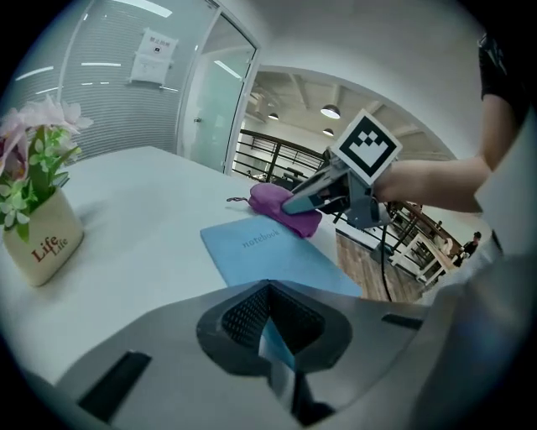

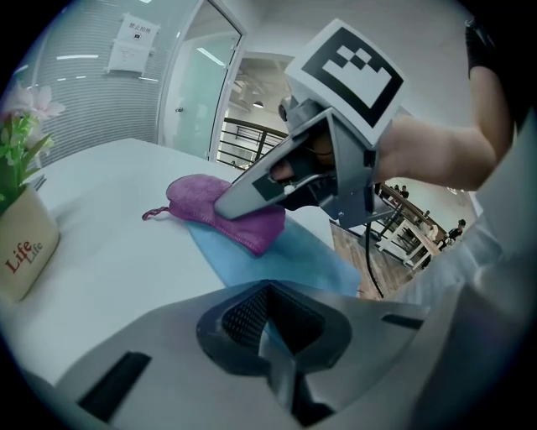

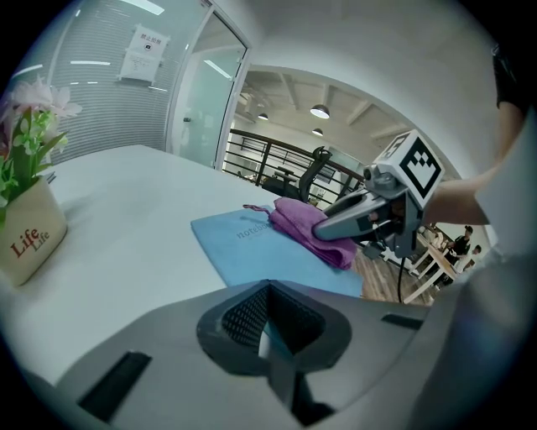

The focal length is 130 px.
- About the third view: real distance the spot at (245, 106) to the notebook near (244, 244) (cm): 540.6
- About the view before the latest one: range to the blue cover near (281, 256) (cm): 14.7
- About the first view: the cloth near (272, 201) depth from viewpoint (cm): 22.8
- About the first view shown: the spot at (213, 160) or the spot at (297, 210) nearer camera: spot at (297, 210)
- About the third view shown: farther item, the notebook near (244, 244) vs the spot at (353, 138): spot at (353, 138)
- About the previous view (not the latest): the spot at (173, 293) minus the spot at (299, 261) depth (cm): -6.6
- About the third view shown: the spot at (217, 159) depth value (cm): 206.5
